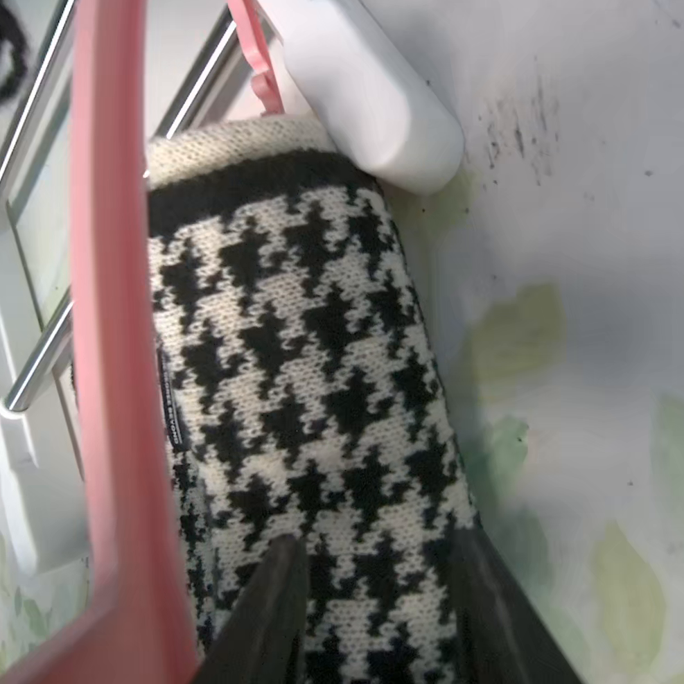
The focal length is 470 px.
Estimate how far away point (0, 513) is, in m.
0.47
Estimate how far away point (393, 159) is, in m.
0.16
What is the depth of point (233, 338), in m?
0.14
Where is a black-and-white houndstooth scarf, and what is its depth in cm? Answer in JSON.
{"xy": [308, 394], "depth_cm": 14.3}
